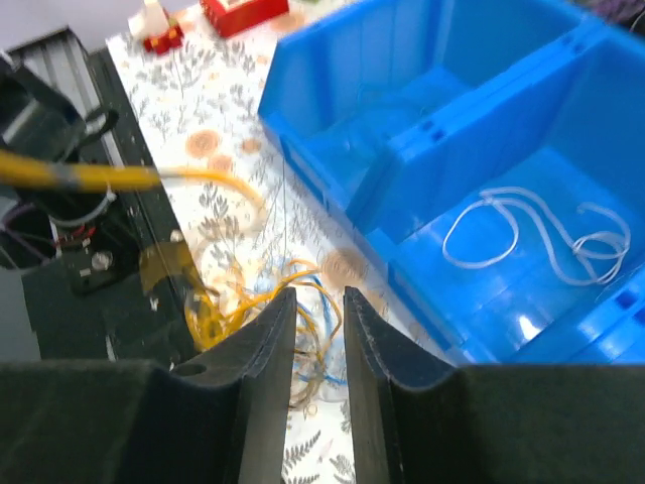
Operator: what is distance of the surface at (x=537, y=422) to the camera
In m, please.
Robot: 0.031 meters
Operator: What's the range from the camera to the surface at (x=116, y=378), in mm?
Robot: 33 millimeters
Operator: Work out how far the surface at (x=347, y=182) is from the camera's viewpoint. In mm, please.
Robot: 384 millimeters
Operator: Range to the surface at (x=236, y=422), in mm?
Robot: 53 millimeters
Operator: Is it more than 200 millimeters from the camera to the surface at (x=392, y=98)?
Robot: yes
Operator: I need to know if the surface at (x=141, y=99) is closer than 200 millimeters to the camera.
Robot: no
